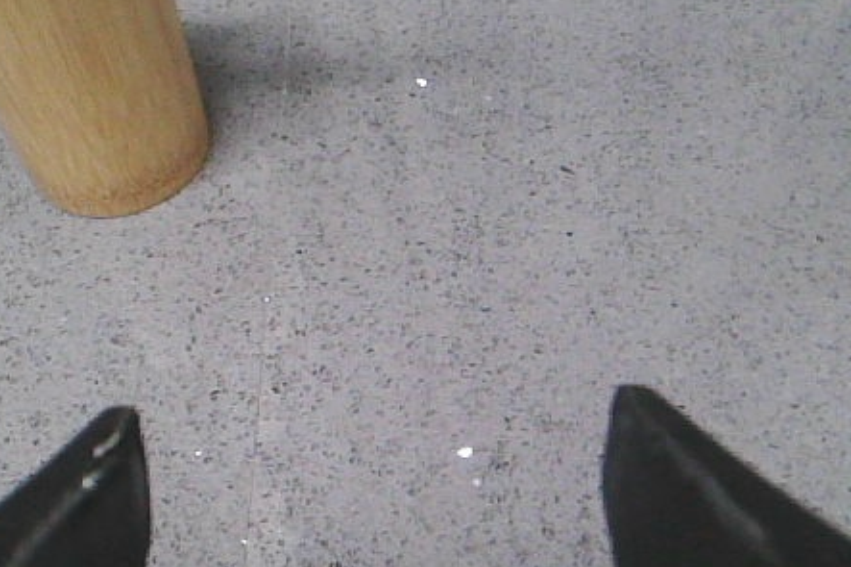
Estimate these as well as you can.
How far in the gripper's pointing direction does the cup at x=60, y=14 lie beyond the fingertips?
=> Around 8.2 in.
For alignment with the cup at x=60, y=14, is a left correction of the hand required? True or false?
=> True.
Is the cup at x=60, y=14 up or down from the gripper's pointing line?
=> Up.
